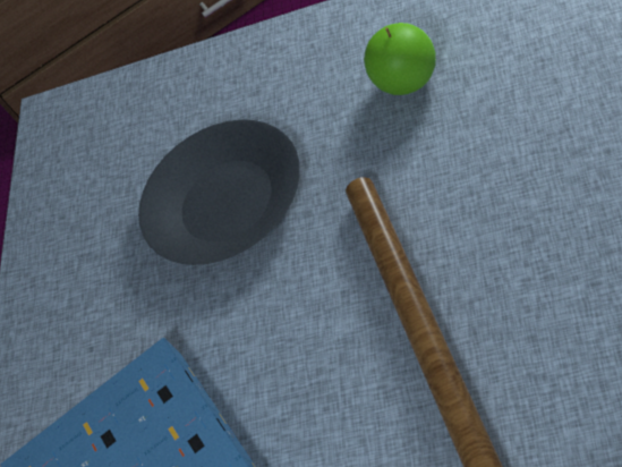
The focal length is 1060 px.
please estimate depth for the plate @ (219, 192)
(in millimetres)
966
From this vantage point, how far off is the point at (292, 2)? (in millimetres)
2023
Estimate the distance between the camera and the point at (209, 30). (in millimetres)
2028
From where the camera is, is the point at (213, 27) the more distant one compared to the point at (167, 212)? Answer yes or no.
Yes.
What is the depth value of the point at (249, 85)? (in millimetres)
1034
